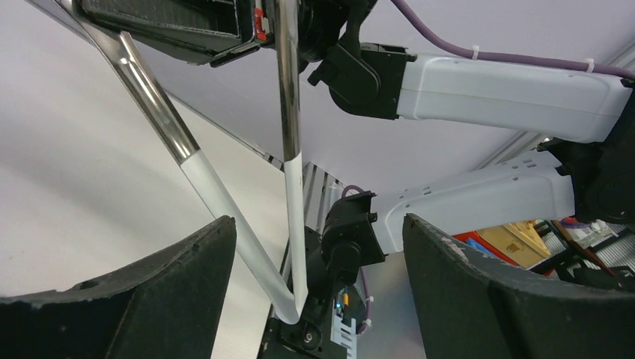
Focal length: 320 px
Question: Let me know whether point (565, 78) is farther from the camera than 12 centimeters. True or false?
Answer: True

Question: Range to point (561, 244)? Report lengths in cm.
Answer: 274.9 centimeters

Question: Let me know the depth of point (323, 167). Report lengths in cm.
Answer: 71.5 centimeters

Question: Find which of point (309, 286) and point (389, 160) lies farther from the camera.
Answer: Point (389, 160)

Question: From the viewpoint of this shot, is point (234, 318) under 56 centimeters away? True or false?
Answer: True

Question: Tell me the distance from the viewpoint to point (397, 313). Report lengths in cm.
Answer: 53.0 centimeters

